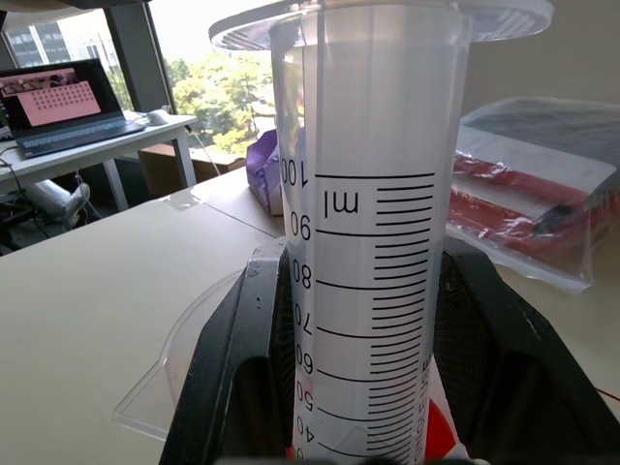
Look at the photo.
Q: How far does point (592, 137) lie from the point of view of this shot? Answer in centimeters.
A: 37.7 centimeters.
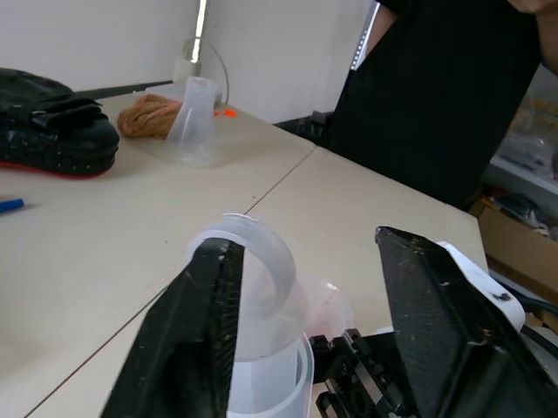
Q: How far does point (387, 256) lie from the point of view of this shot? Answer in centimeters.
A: 9.5 centimeters.
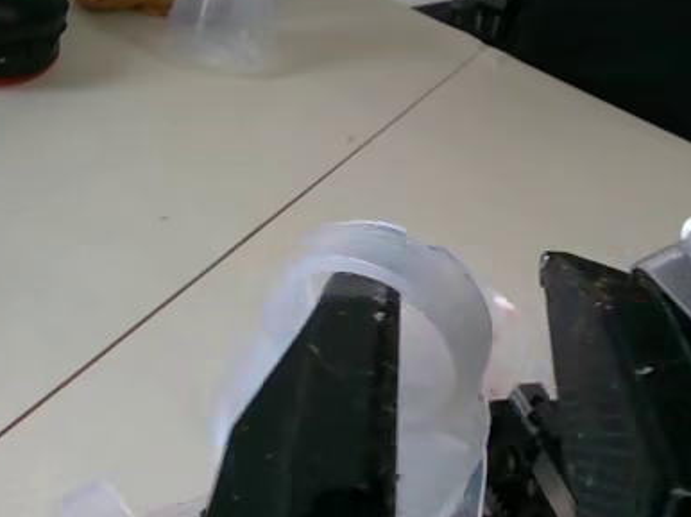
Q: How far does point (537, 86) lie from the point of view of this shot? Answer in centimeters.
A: 76.0 centimeters.
